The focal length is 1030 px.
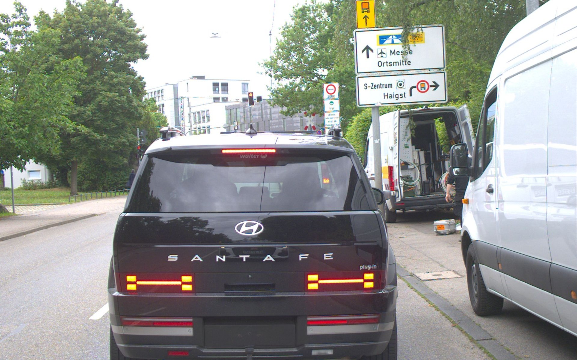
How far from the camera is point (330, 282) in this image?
5.98 metres

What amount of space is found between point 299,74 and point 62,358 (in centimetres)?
5447

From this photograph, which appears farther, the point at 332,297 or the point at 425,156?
the point at 425,156

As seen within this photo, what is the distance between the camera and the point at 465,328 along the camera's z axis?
9333 mm

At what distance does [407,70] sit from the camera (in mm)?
22833

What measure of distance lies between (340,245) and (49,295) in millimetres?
7149

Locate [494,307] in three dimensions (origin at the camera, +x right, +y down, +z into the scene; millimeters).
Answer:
(1900, 1191, 9392)

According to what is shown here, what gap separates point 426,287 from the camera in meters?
12.4

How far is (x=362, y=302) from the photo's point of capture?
6.10m

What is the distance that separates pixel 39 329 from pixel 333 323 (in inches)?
173

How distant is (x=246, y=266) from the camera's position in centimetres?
590

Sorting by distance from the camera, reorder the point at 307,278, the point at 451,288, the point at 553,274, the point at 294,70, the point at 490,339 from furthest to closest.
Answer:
the point at 294,70
the point at 451,288
the point at 490,339
the point at 553,274
the point at 307,278

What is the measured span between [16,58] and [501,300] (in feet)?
92.2

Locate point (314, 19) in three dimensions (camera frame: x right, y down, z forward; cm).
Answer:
(168, -950, 6257)

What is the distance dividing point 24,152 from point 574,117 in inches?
1232

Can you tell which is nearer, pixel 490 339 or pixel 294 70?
pixel 490 339

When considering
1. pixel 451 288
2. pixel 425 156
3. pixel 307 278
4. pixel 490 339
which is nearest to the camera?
pixel 307 278

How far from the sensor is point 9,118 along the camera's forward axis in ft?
106

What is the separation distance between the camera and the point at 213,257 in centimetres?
599

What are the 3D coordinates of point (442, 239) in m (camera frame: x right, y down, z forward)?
(2.91, 1.16, 19.19)

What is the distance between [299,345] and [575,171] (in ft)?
6.67

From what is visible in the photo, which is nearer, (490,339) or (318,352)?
(318,352)

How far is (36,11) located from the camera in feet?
113
